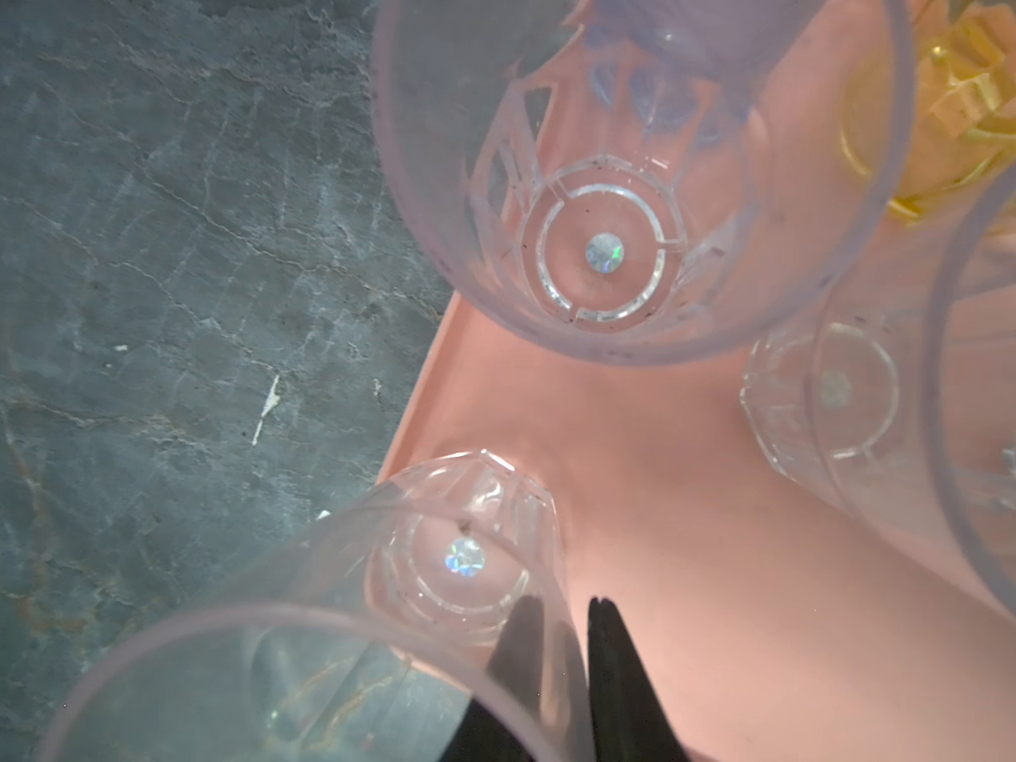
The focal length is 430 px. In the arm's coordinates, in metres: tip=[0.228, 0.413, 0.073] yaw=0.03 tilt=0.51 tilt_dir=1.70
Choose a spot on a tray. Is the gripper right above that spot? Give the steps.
Tray: at (691, 528)
Spot straight below the gripper: (565, 536)
Offset right in the picture: about 0.045 m
Offset up in the picture: about 0.003 m
Picture right, in the arm's axes = (cos(yaw), sin(yaw)) = (cos(0.03), sin(0.03)) = (1.000, 0.030)
Picture up, in the arm's axes = (-sin(yaw), cos(yaw)) = (-0.030, 1.000)
Move = offset right * picture right + offset up * picture up = 0.045 * (1.000, 0.030) + 0.003 * (-0.030, 1.000) = (0.045, 0.004) m
Target = tip + move = (0.228, 0.413) + (0.045, 0.004) = (0.273, 0.417) m
Length of the move = sqrt(0.045^2 + 0.004^2) = 0.045 m
Lined up (within 0.02 m)? 0.045 >= 0.02, so no
